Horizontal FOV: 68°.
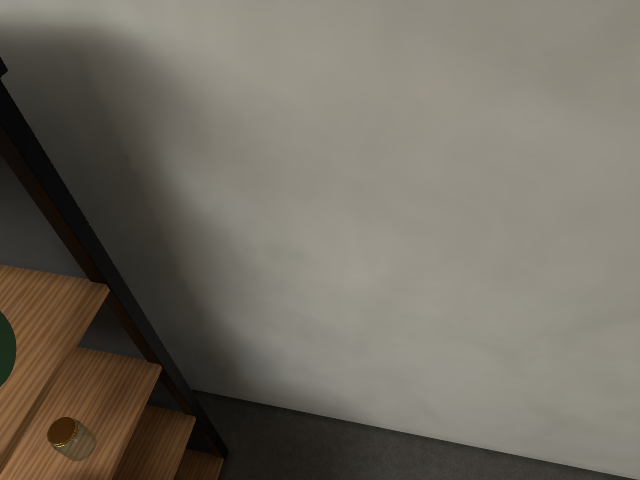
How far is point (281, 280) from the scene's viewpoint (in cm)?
165.7

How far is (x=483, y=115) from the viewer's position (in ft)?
3.305

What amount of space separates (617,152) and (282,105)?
2.391ft

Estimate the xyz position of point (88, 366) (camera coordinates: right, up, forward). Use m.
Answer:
(-0.782, -0.427, 1.616)

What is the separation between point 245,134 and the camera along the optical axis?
118.9 cm

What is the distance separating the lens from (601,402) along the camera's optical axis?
5.975ft

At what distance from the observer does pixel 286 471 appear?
2.410m

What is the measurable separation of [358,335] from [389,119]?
99.6 centimetres

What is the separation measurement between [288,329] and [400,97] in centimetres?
115.7

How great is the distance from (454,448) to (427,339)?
3.396 ft

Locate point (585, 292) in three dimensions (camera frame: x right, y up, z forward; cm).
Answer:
(75.7, -15.0, 136.3)

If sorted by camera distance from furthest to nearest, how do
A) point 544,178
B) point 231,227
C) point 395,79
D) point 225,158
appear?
point 231,227
point 225,158
point 544,178
point 395,79

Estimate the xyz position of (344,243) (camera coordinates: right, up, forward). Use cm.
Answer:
(7.3, -1.0, 142.9)

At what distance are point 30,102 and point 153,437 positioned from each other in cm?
133.9

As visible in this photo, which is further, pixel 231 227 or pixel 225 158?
pixel 231 227

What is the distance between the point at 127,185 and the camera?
144.2cm

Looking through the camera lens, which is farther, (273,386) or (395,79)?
(273,386)

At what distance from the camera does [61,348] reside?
1.134 metres

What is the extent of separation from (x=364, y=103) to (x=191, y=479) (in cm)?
210.9

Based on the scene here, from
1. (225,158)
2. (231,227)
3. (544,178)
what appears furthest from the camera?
(231,227)

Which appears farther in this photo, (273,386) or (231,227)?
(273,386)

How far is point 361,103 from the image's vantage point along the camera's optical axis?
104.9cm

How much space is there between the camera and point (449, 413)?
2.201m
